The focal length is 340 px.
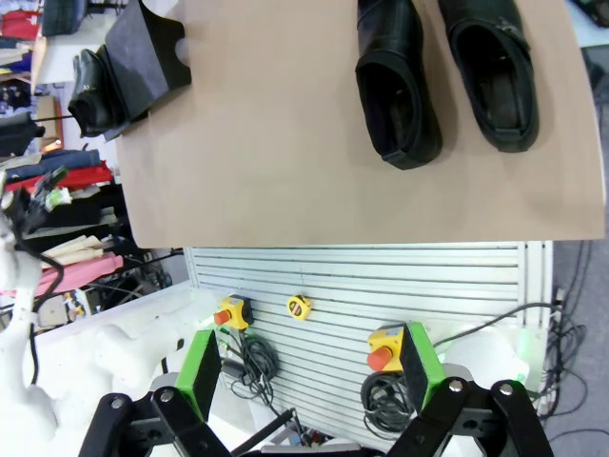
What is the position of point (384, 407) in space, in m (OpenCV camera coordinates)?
(0.180, 0.389, 0.690)

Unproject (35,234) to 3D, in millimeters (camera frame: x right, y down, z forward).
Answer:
(-1405, 6, 1421)

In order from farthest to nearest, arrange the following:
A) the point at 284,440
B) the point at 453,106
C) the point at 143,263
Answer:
the point at 143,263, the point at 284,440, the point at 453,106

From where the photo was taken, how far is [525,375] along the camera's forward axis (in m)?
0.476

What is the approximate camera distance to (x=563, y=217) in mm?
319

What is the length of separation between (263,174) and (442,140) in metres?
0.325

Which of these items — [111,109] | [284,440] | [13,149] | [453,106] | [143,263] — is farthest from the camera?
[143,263]

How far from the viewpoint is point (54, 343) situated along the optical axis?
1.425m

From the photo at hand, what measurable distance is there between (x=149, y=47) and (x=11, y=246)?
1.788 ft

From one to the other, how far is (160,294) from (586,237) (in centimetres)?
225.3

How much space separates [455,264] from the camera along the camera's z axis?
1.832 feet

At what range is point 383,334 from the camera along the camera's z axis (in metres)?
0.638

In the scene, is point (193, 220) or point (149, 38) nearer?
point (149, 38)

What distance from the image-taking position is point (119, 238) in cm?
191.0

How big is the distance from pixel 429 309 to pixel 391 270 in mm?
105

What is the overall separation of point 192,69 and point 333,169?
0.418m

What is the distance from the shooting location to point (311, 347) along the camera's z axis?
0.842m

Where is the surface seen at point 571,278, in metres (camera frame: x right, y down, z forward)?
(0.997, 0.168, 1.009)

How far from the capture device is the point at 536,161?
32.7 cm

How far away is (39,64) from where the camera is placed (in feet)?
7.774

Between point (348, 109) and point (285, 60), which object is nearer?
point (348, 109)

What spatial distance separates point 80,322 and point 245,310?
1469mm
